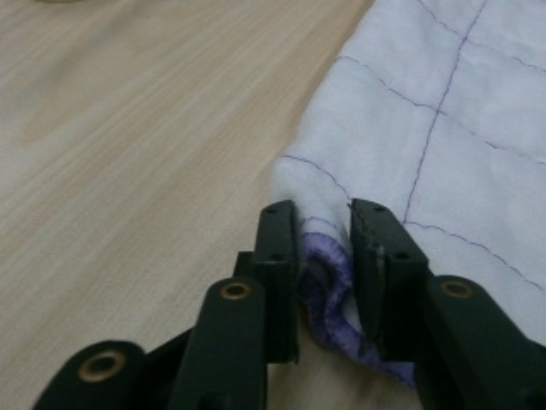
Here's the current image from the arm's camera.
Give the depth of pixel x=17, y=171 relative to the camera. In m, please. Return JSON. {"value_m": 0.131}
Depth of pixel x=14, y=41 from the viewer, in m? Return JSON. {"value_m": 0.159}
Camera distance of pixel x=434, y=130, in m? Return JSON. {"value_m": 0.125}
